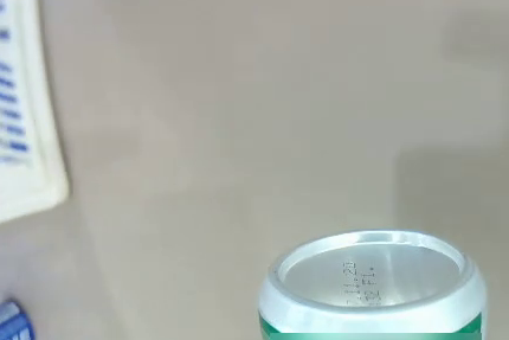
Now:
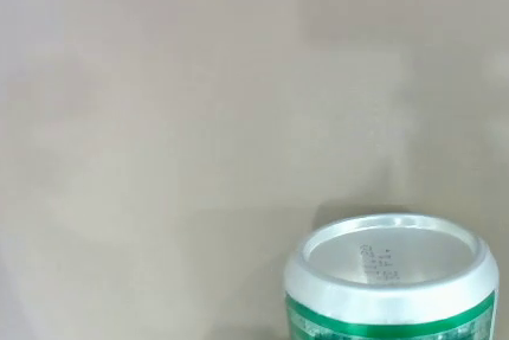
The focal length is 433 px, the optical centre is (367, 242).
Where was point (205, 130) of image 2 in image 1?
[202, 138]
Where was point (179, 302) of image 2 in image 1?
[193, 241]
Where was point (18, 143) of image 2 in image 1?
[100, 151]
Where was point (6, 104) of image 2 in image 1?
[92, 129]
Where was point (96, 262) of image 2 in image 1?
[146, 220]
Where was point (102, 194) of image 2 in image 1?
[150, 178]
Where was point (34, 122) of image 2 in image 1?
[110, 139]
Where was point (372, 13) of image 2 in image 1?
[277, 65]
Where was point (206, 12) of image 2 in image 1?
[198, 74]
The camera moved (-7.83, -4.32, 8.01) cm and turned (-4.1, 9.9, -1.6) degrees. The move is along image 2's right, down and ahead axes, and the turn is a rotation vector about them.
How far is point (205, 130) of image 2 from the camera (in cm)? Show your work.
In image 1: (202, 138)
Lens distortion: too large to triangulate
Depth ≈ 12.2 cm
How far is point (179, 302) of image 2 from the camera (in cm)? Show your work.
In image 1: (193, 241)
Lens distortion: too large to triangulate
Depth ≈ 14.6 cm
